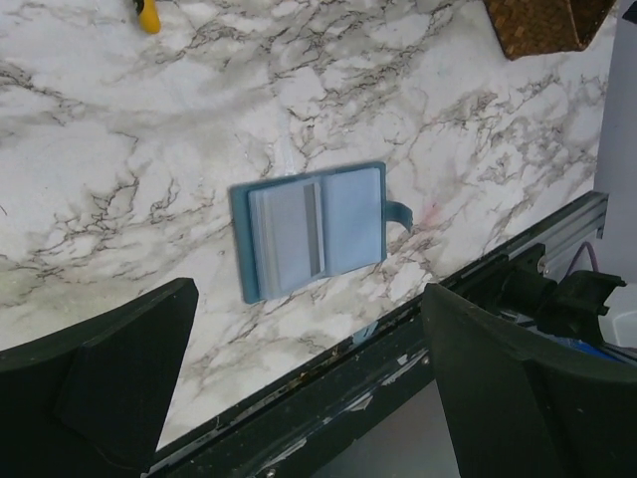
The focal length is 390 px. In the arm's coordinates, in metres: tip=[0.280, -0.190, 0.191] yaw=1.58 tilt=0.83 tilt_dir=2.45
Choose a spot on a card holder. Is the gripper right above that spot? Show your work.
Card holder: at (306, 228)
Spot straight below the gripper: (175, 215)
Gap right in the image ≈ 0.107 m
Gap up in the image ≈ -0.022 m
Image right, in the arm's axes = (cos(yaw), sin(yaw)) = (cos(1.58), sin(1.58)) = (-0.009, 1.000)
Image up, in the arm's axes = (-sin(yaw), cos(yaw)) = (-1.000, -0.009)
Move = gap right × image right + gap up × image up = 0.107 × (-0.009, 1.000) + (-0.022) × (-1.000, -0.009) = (0.021, 0.107) m
Goal = tip + move = (0.280, -0.190) + (0.021, 0.107) = (0.301, -0.083) m
Distance to move = √(0.021² + 0.107²) = 0.109 m
Lined up (within 0.02 m)? 0.109 ≥ 0.02, so no
